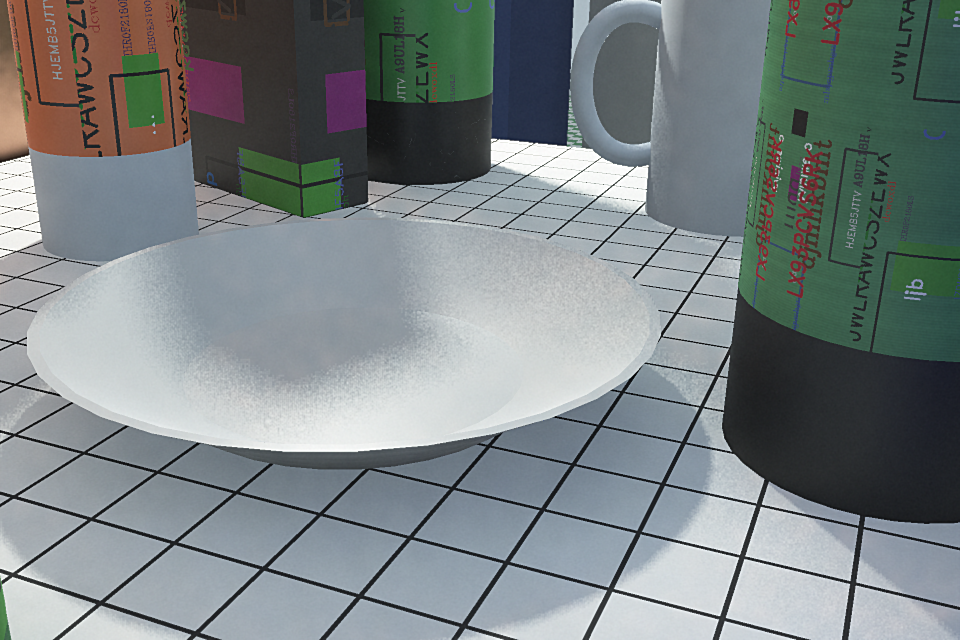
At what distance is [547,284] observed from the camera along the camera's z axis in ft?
1.086

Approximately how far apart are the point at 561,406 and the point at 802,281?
0.197 feet

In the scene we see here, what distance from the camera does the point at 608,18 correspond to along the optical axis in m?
0.440

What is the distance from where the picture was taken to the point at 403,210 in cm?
46.5

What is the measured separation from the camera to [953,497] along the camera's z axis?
23.2cm

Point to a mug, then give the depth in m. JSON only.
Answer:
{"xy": [687, 107], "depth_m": 0.427}

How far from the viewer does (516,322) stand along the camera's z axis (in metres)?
0.323

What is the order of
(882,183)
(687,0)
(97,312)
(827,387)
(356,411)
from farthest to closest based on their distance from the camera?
(687,0) → (97,312) → (356,411) → (827,387) → (882,183)

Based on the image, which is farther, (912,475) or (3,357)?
(3,357)

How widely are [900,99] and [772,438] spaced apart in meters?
0.084

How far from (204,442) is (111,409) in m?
0.030

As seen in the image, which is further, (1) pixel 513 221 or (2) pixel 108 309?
(1) pixel 513 221

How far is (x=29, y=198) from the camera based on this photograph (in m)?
0.473

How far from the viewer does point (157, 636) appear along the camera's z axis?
0.194m

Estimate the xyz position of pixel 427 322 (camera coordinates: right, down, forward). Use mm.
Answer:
(-17, 1, 331)

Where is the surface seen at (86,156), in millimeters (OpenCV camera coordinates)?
(-143, -59, 378)

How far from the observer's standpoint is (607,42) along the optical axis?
2850mm

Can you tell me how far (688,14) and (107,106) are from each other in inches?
8.89
